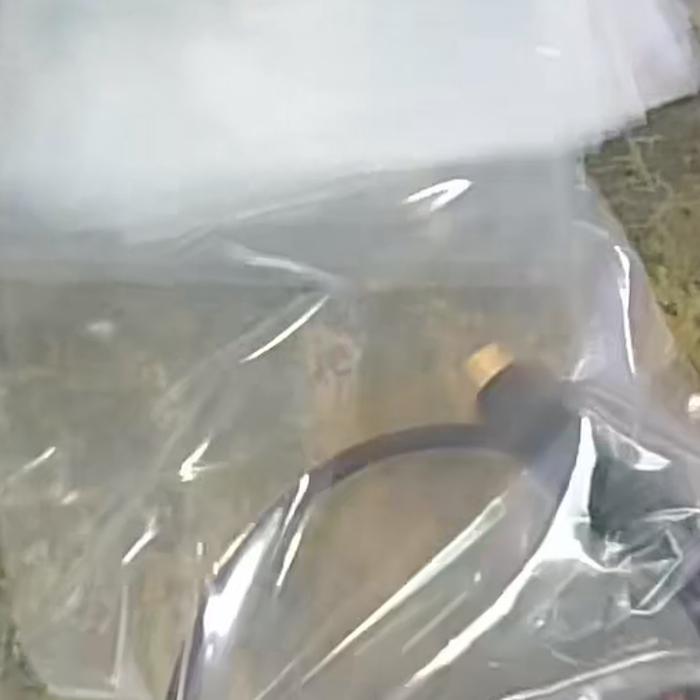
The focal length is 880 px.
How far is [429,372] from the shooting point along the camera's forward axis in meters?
0.349

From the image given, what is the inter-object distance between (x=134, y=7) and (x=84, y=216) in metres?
0.109

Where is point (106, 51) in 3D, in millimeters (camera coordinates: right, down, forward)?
(-110, -135, 394)

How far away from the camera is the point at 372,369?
34.9 cm

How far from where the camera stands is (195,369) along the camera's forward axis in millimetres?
346

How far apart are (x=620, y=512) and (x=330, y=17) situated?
0.258 m

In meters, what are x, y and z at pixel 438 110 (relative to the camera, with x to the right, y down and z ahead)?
(0.038, -0.105, 0.387)

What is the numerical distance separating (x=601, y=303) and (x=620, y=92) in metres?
0.114

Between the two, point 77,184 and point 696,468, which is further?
point 77,184

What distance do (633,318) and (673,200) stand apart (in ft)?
0.274

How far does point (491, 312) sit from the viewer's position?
0.351 meters

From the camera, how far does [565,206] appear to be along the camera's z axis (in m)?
0.353

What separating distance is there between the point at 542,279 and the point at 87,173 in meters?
0.195

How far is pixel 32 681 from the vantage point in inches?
12.13

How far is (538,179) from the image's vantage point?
359mm

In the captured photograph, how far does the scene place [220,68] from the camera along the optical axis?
39.3 centimetres

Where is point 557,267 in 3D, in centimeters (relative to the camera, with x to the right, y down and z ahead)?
(8.1, -3.3, 34.8)

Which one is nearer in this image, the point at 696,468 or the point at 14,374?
the point at 696,468

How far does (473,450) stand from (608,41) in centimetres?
21.0

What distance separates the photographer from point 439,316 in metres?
0.353
